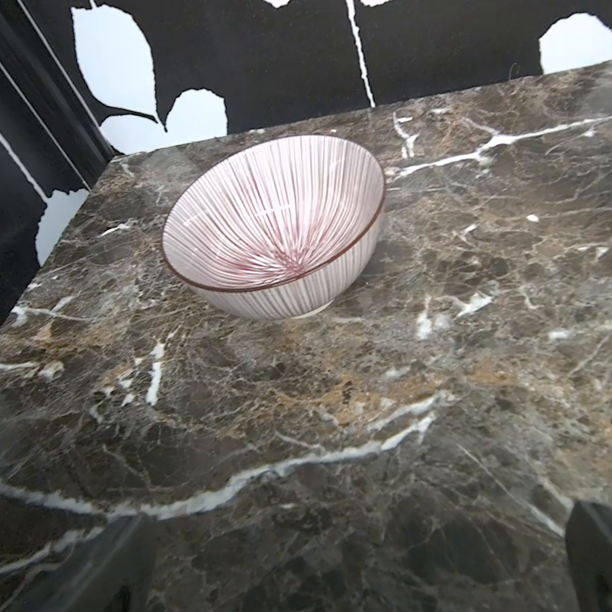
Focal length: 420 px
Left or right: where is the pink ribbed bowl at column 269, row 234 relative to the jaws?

left

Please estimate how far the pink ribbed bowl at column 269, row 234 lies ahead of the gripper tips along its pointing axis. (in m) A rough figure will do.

0.18 m

